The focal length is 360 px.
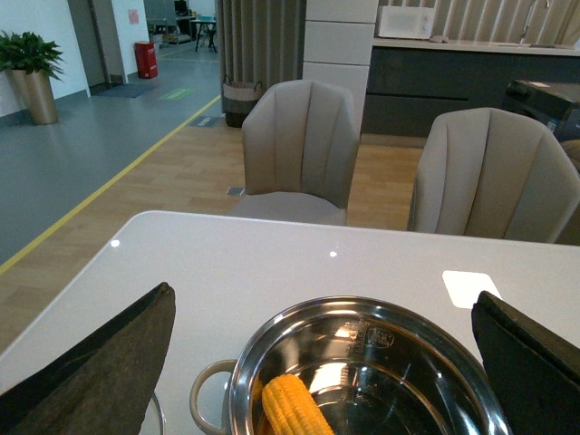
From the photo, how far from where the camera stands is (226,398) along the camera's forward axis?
1.086 ft

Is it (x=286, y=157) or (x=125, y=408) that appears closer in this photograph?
(x=125, y=408)

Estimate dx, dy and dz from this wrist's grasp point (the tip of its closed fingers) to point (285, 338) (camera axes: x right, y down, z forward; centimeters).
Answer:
(-1.3, 10.1, 28.0)

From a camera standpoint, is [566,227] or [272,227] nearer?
[272,227]

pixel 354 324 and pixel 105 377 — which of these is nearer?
pixel 105 377

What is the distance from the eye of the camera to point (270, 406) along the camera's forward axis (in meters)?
0.335

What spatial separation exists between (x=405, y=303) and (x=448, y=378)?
0.265 m

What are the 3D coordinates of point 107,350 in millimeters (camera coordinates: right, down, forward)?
(-36, 25, 71)

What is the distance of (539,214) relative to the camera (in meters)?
1.123

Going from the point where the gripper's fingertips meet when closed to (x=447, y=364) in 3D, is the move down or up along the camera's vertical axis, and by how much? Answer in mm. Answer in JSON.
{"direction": "down", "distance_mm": 123}

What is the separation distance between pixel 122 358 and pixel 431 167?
116.1cm

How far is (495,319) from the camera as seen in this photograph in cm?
9.0

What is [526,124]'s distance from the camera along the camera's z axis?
1114mm

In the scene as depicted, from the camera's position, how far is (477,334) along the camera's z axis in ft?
0.321

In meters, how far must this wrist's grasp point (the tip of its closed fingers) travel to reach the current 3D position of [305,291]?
0.551

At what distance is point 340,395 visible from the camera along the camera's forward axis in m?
0.408

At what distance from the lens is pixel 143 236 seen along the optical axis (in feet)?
2.538

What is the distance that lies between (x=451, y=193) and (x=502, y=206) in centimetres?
18.0

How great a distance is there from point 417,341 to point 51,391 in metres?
0.381

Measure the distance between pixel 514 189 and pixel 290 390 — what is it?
1122 mm

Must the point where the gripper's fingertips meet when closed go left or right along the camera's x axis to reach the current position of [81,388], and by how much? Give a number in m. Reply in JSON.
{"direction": "left", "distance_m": 0.045}

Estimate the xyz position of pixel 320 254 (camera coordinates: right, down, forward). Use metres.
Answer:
(0.064, 0.064, 0.739)

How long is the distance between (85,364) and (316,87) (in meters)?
1.557

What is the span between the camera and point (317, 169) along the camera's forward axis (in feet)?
5.153

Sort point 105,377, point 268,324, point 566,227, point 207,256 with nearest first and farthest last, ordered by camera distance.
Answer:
point 105,377 < point 268,324 < point 207,256 < point 566,227

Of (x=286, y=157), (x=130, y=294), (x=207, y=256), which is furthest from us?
(x=286, y=157)

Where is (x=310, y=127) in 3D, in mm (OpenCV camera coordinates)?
(91, -404, 1533)
